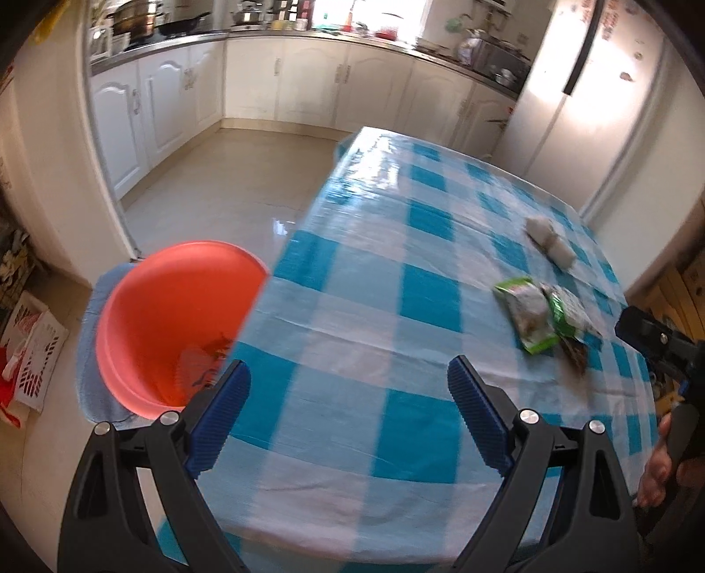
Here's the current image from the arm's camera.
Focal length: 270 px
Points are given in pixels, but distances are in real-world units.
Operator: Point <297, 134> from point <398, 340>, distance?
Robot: about 1929 millimeters
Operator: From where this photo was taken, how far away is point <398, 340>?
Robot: about 185 millimeters
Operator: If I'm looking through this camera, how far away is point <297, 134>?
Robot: about 1693 millimeters
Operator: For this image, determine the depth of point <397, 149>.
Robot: about 413 millimeters
